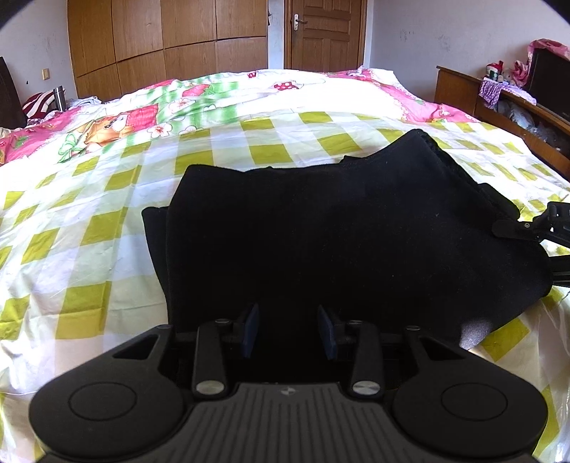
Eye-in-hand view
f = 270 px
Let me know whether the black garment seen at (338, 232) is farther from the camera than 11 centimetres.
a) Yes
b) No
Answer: a
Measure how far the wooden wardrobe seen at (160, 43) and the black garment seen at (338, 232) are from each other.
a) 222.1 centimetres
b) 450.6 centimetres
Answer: a
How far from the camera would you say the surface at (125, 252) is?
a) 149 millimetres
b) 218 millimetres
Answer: b
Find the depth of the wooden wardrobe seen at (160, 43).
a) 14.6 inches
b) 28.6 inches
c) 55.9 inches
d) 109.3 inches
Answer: c
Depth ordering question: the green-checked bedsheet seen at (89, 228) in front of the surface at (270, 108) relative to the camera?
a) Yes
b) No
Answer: a
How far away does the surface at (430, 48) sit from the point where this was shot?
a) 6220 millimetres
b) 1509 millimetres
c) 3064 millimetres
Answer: b
